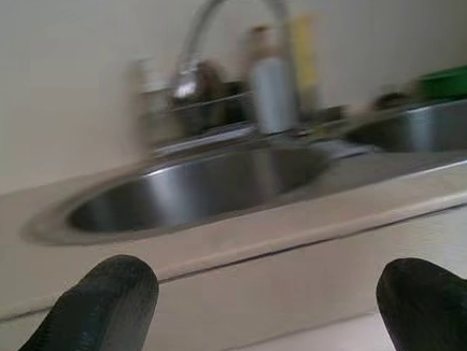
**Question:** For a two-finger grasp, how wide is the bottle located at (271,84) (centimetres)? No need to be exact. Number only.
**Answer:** 8

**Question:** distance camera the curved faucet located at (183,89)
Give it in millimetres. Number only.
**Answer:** 579

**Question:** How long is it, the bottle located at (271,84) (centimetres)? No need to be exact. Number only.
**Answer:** 19

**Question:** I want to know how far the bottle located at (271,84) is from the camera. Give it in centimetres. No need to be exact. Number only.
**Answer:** 77

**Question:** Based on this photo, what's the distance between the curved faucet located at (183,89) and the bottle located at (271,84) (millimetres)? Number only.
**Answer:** 244

